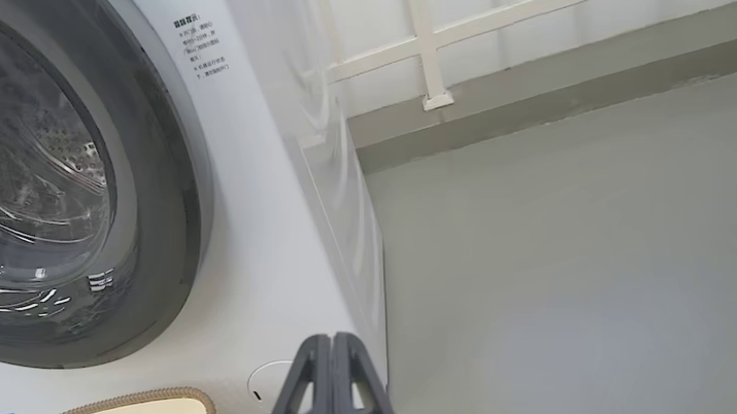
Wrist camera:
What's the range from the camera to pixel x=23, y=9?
The z-distance from the camera to pixel x=23, y=9 is 13.3 inches.
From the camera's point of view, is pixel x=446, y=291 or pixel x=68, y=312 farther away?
Between pixel x=446, y=291 and pixel x=68, y=312, the one that lies farther from the camera is pixel x=446, y=291.
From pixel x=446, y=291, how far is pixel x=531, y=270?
The Euclidean distance from pixel x=446, y=291 to pixel x=531, y=270 measures 4.9 inches.
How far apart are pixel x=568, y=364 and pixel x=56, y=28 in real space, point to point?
Measured point to point, pixel x=568, y=364 and pixel x=56, y=28 are 23.5 inches apart.
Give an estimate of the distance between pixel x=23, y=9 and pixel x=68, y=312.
The Euclidean distance from pixel x=23, y=9 to pixel x=68, y=312 measures 11.3 inches.
